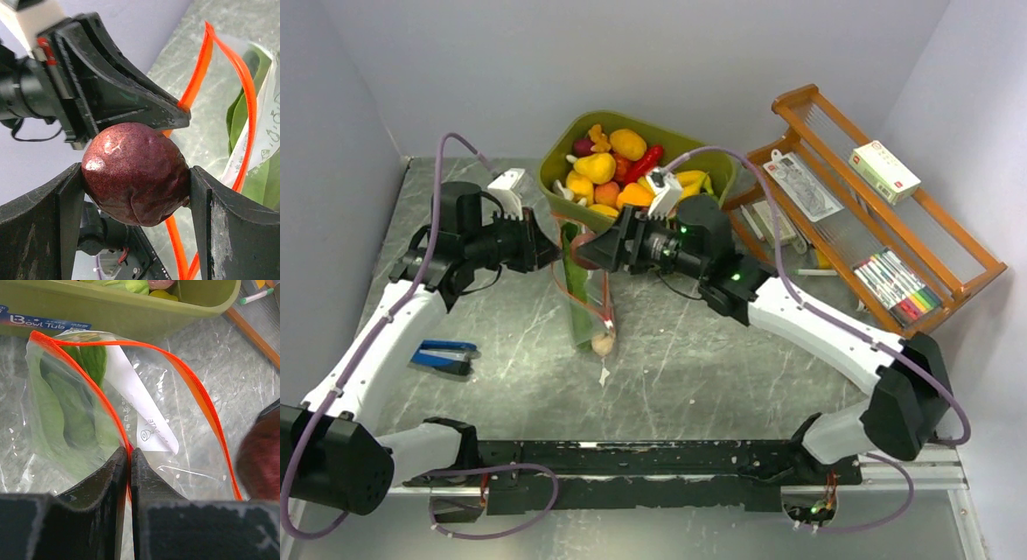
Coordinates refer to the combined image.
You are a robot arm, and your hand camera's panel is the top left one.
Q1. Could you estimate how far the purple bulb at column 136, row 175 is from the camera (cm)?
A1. 12.0 cm

